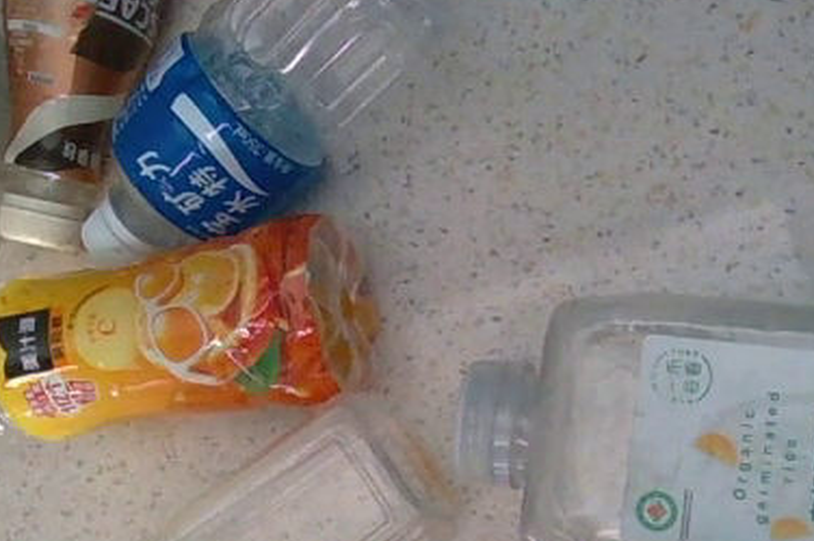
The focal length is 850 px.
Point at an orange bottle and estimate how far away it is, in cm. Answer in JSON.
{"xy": [256, 317], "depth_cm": 26.6}
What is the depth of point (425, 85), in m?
0.327
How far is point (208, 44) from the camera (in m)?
0.278
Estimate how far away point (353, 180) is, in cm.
33.0
